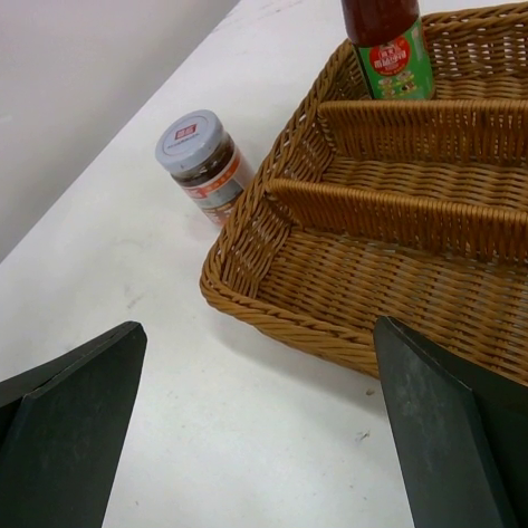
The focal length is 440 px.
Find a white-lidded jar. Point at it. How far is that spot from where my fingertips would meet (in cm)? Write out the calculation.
Where the fingertips would meet: at (258, 328), depth ≈ 14.9 cm
White-lidded jar: at (200, 155), depth ≈ 35.0 cm
Forward = object depth - fingertip depth = 35.0 - 14.9 = 20.1 cm
Right of the fingertips ≈ -5.3 cm
Down from the fingertips ≈ -11.2 cm
Total distance = sqrt(forward^2 + right^2 + down^2) = sqrt(20.1^2 + (-5.3)^2 + (-11.2)^2) = 23.6 cm
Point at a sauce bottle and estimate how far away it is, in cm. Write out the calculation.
Pixel: (384, 28)
Edges: (356, 55), (423, 41)
Size in pixels = sqrt((423 - 356)^2 + (55 - 41)^2) = 68 px
Real size ≈ 4.8 cm
Distance = focal length * real size / size in pixels = 440 * 4.8 / 68 = 31.1 cm
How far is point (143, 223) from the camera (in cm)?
49.0
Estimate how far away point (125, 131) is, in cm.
63.6
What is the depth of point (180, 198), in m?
0.48
